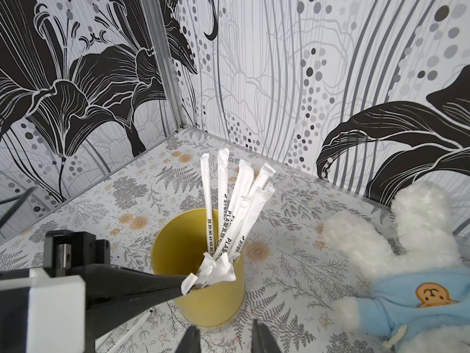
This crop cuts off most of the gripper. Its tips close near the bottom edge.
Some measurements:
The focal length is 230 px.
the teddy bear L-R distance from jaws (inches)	9.6 right
